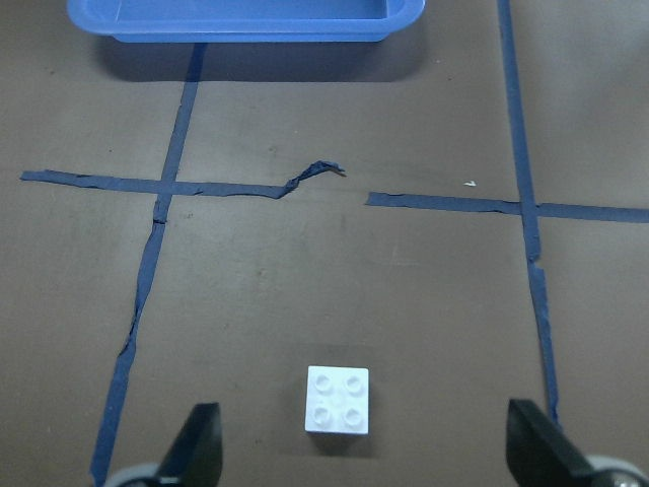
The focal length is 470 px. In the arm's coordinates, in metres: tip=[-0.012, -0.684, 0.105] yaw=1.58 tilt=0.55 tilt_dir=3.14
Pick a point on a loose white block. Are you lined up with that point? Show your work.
Loose white block: pixel (338, 399)
Where the gripper would land: (352, 433)
Gap right in the picture ≈ -0.006 m
Gap up in the picture ≈ 0.016 m
Picture right, in the arm's axes = (cos(yaw), sin(yaw)) = (cos(1.58), sin(1.58)) = (-0.009, 1.000)
Picture up, in the arm's axes = (-sin(yaw), cos(yaw)) = (-1.000, -0.009)
Move = gap right × picture right + gap up × picture up = -0.006 × (-0.009, 1.000) + 0.016 × (-1.000, -0.009) = (-0.016, -0.006) m
Target = tip + move = (-0.012, -0.684) + (-0.016, -0.006) = (-0.028, -0.690) m
Distance to move = √((-0.016)² + (-0.006)²) = 0.017 m
Lined up (within 0.02 m)? 0.017 < 0.02, so yes
